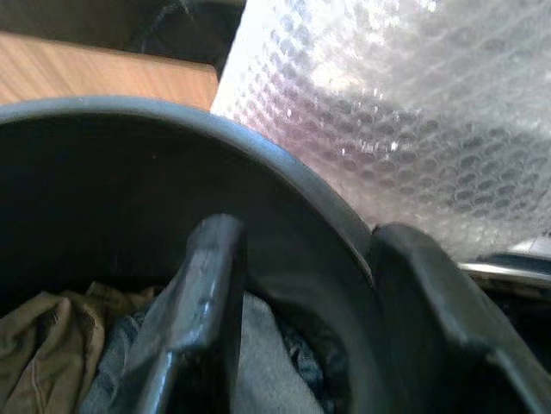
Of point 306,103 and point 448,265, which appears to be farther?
point 306,103

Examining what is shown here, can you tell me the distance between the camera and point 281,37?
0.16 m

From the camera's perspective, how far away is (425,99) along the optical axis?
0.451 feet

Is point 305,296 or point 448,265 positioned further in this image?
point 305,296

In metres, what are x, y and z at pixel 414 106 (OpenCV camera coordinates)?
(0.054, -0.040, 0.140)

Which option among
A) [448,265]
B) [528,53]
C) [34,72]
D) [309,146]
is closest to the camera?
[448,265]

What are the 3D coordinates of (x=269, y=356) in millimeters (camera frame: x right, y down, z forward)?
(-7, 108, 251)

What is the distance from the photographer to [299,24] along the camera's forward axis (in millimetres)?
144

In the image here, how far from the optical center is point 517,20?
11.4cm

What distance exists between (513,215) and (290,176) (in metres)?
0.14

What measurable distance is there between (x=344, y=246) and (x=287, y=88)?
3.27 inches

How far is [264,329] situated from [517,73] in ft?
0.72

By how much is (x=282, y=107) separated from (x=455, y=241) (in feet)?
0.40

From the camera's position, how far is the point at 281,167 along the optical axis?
0.14 metres

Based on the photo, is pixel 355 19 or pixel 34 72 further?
pixel 34 72

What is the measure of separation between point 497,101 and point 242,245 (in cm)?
11.8

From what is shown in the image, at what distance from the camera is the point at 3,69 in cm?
51.0

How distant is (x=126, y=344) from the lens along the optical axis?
0.26m

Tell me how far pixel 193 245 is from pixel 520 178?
165 millimetres

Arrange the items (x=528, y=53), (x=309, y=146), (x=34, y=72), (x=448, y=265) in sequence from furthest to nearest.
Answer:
(x=34, y=72)
(x=309, y=146)
(x=528, y=53)
(x=448, y=265)

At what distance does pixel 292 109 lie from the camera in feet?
0.55

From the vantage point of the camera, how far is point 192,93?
1.652 feet

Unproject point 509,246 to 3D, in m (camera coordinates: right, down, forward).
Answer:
(0.139, 0.024, 0.210)
